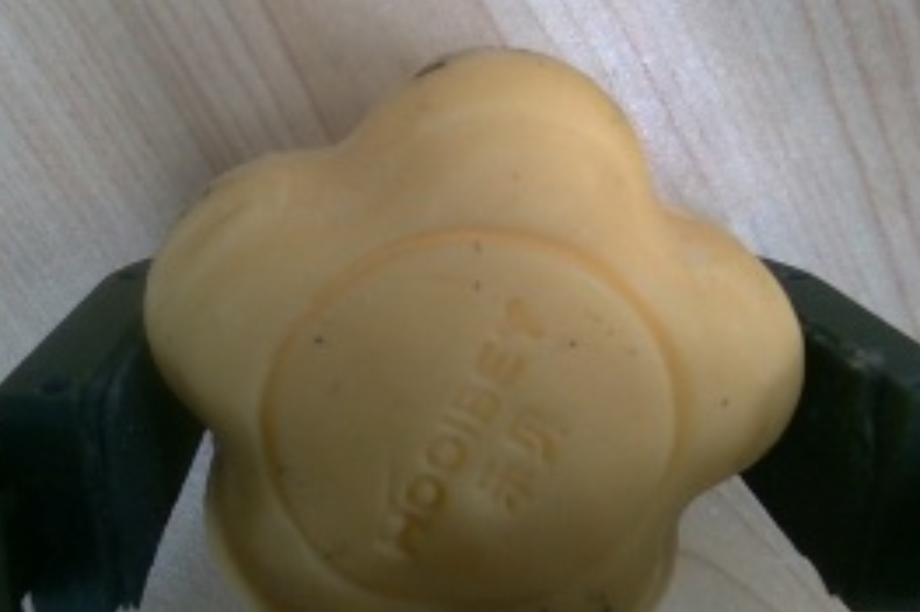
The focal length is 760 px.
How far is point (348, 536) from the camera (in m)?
0.07
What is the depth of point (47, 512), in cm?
6.1
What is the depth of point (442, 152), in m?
0.06
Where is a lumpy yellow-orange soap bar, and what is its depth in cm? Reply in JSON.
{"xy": [477, 351], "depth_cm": 6.0}
